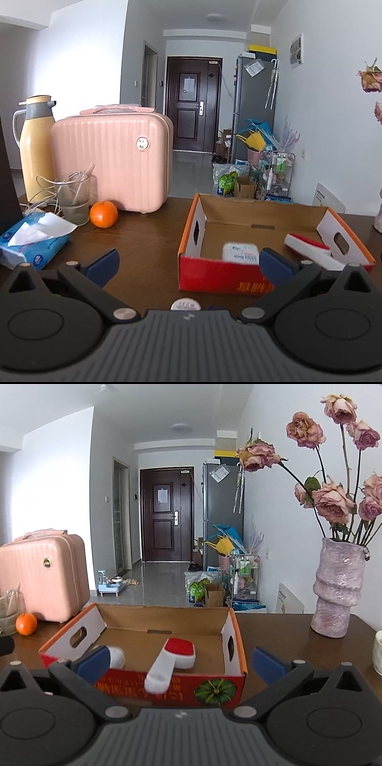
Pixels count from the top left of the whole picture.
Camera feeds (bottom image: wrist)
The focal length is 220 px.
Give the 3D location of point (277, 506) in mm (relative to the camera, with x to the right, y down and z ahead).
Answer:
(654, -531, 1520)

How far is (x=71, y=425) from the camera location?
7.113ft

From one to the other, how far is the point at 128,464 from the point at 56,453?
1.70 m

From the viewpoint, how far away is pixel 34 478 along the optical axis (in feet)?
7.76

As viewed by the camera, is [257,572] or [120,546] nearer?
[257,572]

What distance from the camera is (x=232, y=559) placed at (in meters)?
2.17

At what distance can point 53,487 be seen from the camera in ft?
7.90

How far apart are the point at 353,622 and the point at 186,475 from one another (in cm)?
451.6

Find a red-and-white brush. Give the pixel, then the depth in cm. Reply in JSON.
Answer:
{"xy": [172, 657], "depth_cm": 29.6}

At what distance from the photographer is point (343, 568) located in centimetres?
40.8

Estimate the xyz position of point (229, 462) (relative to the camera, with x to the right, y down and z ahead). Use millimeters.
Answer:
(545, -1593, 2758)

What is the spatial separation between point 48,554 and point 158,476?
14.729 feet

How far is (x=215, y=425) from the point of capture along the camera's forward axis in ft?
9.71

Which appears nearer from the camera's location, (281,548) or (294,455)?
(294,455)

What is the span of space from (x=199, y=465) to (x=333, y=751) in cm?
488.3

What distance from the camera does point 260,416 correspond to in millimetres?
1631

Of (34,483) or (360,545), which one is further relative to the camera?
(34,483)

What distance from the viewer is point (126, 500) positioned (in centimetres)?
386.6
